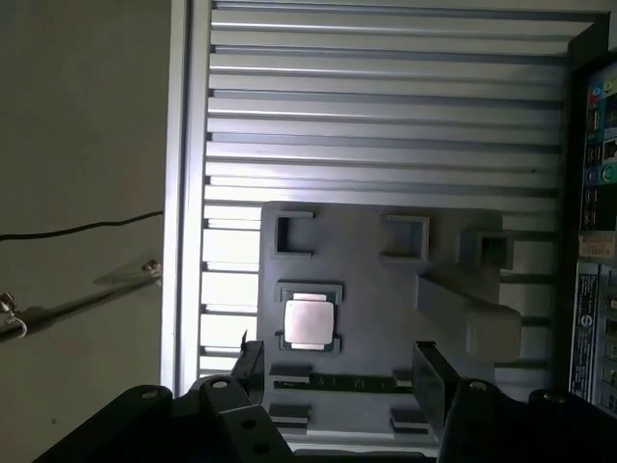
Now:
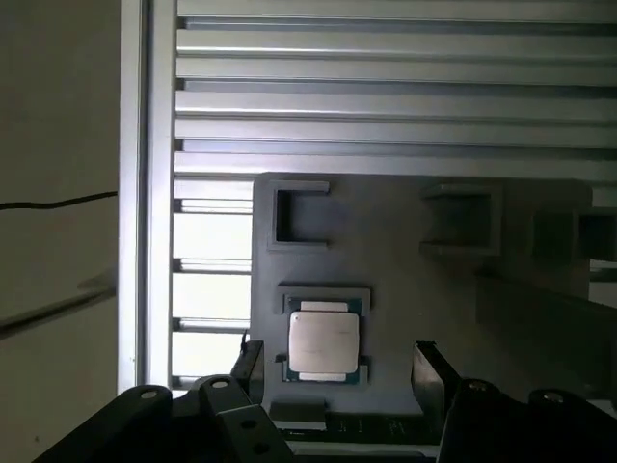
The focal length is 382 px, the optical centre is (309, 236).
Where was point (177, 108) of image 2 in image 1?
[207, 153]
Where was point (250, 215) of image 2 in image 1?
[258, 231]
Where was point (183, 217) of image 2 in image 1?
[210, 231]
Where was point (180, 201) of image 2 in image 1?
[208, 220]
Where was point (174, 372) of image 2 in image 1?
[201, 343]
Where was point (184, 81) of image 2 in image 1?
[212, 134]
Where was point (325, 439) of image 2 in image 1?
[308, 388]
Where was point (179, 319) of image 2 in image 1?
[206, 305]
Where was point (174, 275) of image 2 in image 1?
[203, 273]
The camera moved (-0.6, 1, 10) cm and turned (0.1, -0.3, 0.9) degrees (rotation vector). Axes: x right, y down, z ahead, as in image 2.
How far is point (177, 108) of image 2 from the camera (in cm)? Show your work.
Same point in image 1: (207, 153)
Lens distortion: small
Without the rotation = (207, 153) rotated by (-0.1, 0.3, -0.9) degrees = (208, 155)
Disparity in y = 155 − 108 = 47 px
Pixels from centre = 155 − 236 = -81 px
Depth = (focal length × move down − pixels from centre × move ahead) ÷ disparity = (382 × 1 − (-81) × 10) ÷ 47 = (382 − (-810)) ÷ 47 = 1192 ÷ 47 = 25.4 cm
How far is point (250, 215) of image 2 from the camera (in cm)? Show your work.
Same point in image 1: (258, 231)
Lens distortion: small
Without the rotation = (258, 231) rotated by (-0.1, 0.3, -0.9) degrees = (260, 232)
Disparity in y = 232 − 215 = 17 px
Pixels from centre = 232 − 236 = -4 px
Depth = (focal length × move down − pixels from centre × move ahead) ÷ disparity = (382 × 1 − (-4) × 10) ÷ 17 = (382 − (-40)) ÷ 17 = 422 ÷ 17 = 24.8 cm
